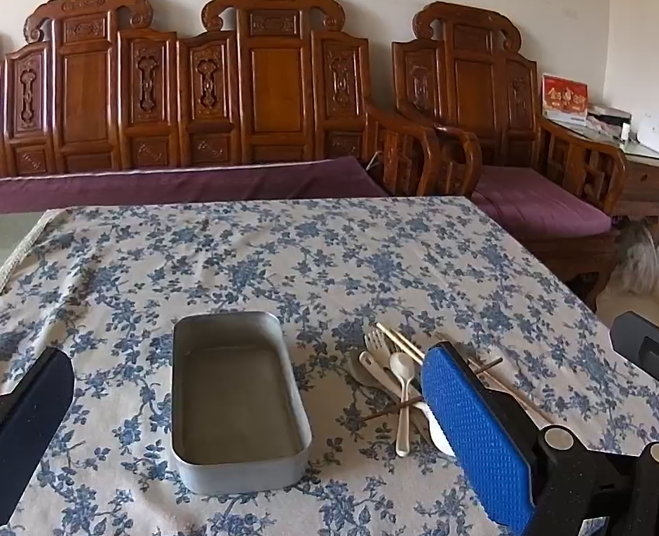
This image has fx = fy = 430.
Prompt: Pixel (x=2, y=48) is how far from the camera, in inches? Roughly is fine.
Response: 46

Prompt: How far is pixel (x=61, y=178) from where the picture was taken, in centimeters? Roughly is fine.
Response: 127

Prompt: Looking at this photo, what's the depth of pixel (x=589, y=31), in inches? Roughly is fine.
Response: 64

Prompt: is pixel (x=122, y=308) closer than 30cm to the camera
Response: no

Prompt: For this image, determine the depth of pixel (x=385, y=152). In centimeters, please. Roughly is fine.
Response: 136

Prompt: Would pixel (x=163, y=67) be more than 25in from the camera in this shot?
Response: yes

